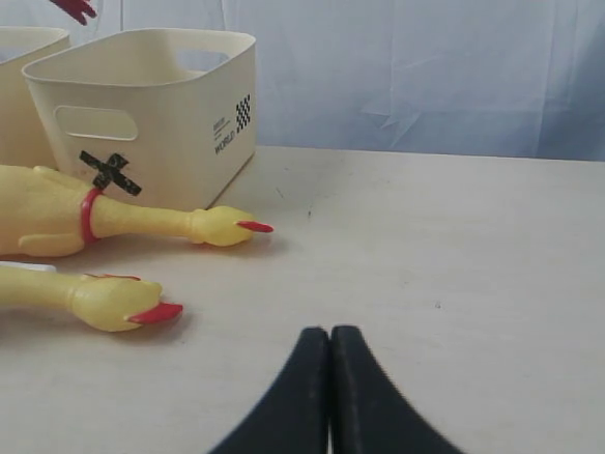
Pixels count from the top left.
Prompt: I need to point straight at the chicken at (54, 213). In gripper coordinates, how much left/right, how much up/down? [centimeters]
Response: 23.7 centimeters left, 7.4 centimeters down

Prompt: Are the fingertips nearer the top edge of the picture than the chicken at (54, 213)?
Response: no

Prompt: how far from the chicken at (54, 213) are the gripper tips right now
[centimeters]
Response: ~41.2 centimeters

